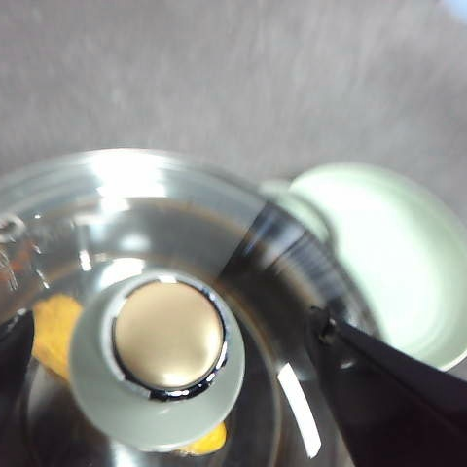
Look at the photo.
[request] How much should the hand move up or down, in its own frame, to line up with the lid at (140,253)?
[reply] Down: 40 mm
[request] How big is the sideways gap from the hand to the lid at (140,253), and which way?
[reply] Left: 20 mm
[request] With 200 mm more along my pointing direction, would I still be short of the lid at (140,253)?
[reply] No
